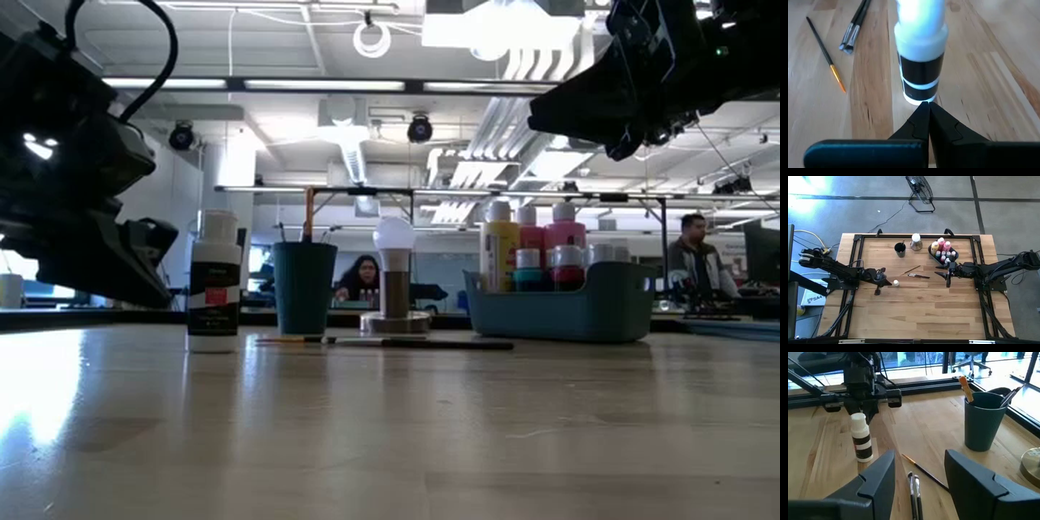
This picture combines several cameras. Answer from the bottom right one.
Sideways adjustment for the cup @ (984, 422)? -> 13.7 cm to the right
Looking down the gripper's axis, how far ahead of the tips is the cup @ (984, 422)? -> 24.4 cm
